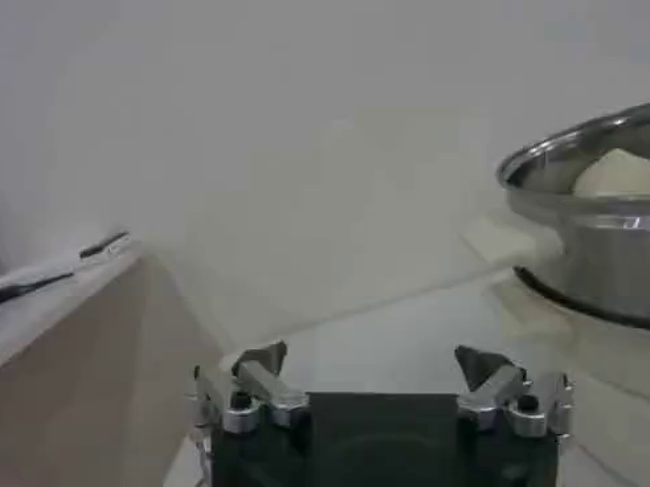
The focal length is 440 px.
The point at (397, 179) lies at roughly 0.628 meters from the camera.
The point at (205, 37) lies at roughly 0.580 meters from the camera.
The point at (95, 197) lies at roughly 0.655 meters from the camera.
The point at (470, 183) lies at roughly 0.625 meters from the camera.
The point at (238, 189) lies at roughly 0.643 meters from the camera.
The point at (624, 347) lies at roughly 0.246 meters from the camera.
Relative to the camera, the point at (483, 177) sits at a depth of 0.622 meters.
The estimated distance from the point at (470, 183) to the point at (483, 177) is 0.020 meters.
